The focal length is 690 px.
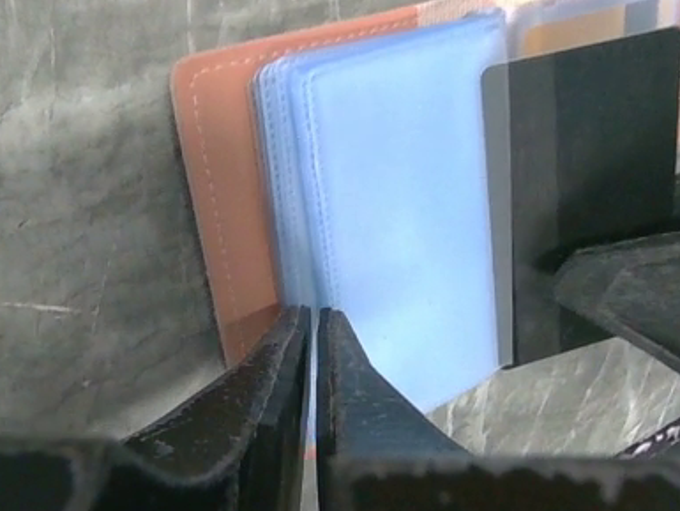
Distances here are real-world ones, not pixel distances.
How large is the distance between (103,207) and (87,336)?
2.7 cm

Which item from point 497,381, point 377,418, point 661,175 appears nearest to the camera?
point 377,418

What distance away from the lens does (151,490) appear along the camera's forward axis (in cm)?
3.6

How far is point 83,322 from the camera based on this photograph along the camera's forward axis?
0.457 feet

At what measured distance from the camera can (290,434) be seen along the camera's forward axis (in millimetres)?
86

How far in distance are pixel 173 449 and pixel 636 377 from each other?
23.7 centimetres

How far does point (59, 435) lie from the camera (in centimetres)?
14.4

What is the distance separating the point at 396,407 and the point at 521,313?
101 mm

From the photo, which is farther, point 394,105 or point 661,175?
point 661,175

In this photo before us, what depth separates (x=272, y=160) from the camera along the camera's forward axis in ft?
0.464

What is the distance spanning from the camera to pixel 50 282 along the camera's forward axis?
13.3 cm

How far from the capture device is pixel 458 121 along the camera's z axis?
0.512 feet

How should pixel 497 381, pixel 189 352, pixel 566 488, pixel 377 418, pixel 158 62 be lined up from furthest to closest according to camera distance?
pixel 497 381, pixel 189 352, pixel 158 62, pixel 377 418, pixel 566 488

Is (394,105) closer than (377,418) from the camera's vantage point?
No

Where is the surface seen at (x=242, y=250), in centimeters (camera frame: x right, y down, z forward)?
(-2.1, -0.1, 14.9)

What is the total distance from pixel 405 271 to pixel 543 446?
4.79 inches

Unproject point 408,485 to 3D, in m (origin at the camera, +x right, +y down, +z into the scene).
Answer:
(0.003, 0.011, 0.033)

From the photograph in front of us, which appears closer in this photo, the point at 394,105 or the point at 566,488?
the point at 566,488

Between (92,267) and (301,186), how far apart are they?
44 millimetres

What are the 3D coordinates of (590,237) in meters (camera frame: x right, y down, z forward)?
(0.065, -0.005, 0.178)

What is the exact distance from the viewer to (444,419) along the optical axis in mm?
212

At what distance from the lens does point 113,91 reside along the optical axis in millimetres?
128

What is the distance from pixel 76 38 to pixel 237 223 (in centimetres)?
4.8
